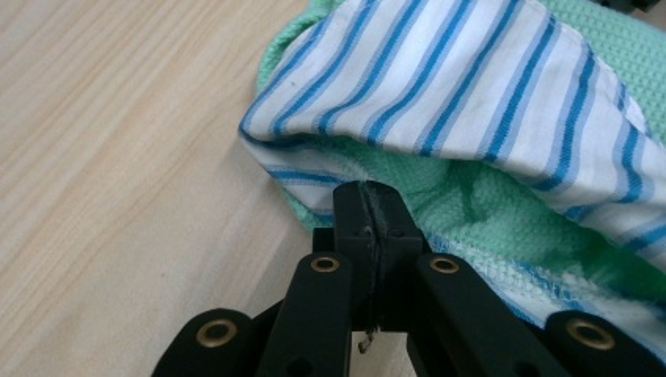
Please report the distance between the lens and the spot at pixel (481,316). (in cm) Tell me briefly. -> The depth is 5.6 centimeters.
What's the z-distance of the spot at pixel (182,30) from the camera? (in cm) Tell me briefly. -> About 14.8 centimeters.
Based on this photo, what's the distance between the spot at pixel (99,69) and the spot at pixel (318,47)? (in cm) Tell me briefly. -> ~10.2 centimeters
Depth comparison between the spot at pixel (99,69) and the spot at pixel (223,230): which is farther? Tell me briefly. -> That would be the spot at pixel (99,69).
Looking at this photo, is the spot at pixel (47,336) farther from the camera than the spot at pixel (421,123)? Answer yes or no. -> Yes
